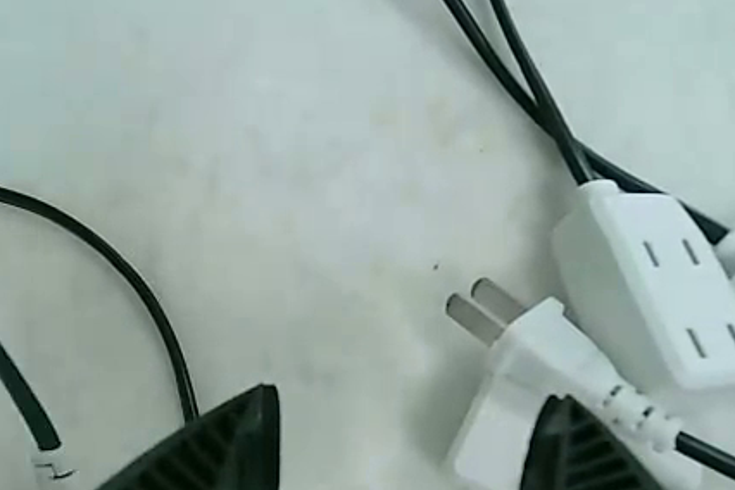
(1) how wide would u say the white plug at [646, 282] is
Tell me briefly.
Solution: Best guess: 33 mm.
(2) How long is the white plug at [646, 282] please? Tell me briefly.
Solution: Around 54 mm long.
